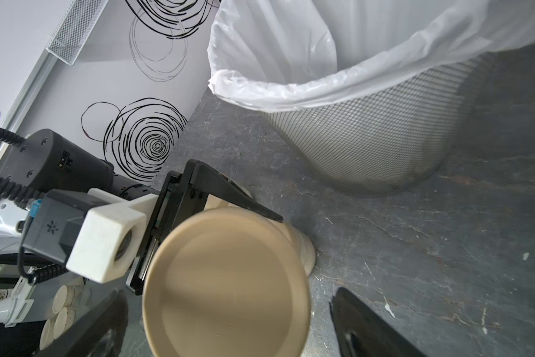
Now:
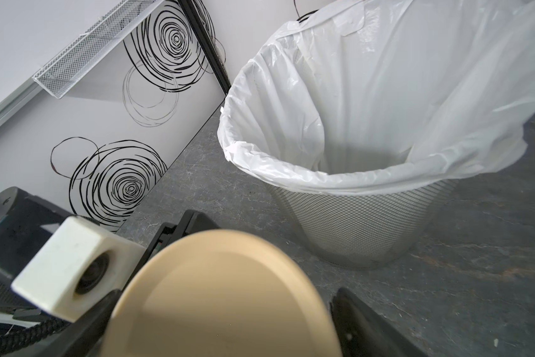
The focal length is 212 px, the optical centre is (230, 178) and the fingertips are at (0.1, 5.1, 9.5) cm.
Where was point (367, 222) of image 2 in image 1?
[363, 137]
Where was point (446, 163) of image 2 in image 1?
[427, 42]
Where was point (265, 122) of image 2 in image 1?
[263, 47]
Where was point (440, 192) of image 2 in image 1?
[445, 88]
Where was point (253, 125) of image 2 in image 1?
[244, 53]
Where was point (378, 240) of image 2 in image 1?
[388, 160]
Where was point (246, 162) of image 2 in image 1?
[226, 90]
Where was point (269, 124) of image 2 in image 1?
[268, 49]
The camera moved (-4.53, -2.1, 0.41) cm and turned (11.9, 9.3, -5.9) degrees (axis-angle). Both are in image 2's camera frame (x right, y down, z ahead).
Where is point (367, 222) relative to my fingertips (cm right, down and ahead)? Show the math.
Match in image 1: (363, 137)
Lens distortion: small
With the camera's turn undone = (363, 137) rotated by (-11.9, -9.3, 5.9) degrees = (319, 194)
Shift in x = 319 - 367 = -48 px
Pixels from centre = 319 - 230 = 89 px
Depth = (focal length * move right - pixels from centre * move ahead) / shift = (212 * (-4.53) - 89 * 0.41) / (-48) = (-960.36 - 36.49) / (-48) = -996.85 / (-48) = 20.8 cm
Right of the camera ≈ 13.5 cm
Down from the camera ≈ 4.0 cm
Offset = (right, down, depth) - fingertips = (13.5, 4.0, 20.8) - (0.1, 5.1, 9.5) = (13.4, -1.1, 11.3) cm
Would the fingertips close on that exact spot? no
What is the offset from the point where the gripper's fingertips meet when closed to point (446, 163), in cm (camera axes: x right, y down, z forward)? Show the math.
Match in image 1: (427, 42)
Lens distortion: small
With the camera's turn undone = (427, 42) rotated by (-11.9, -9.3, 5.9) degrees = (366, 124)
Shift in x = 366 - 446 = -80 px
Pixels from centre = 366 - 230 = 136 px
Depth = (focal length * move right - pixels from centre * move ahead) / shift = (212 * (-4.53) - 136 * 0.41) / (-80) = (-960.36 - 55.76) / (-80) = -1016.12 / (-80) = 12.7 cm
Right of the camera = (x - centre x) * depth / focal length = (446 - 230) * 12.7 / 212 = 12.9 cm
Down from the camera = (y - centre y) * depth / focal length = (163 - 178) * 12.7 / 212 = -0.9 cm
Offset = (right, down, depth) - fingertips = (12.9, -0.9, 12.7) - (0.1, 5.1, 9.5) = (12.8, -6.0, 3.2) cm
Would the fingertips close on that exact spot? no
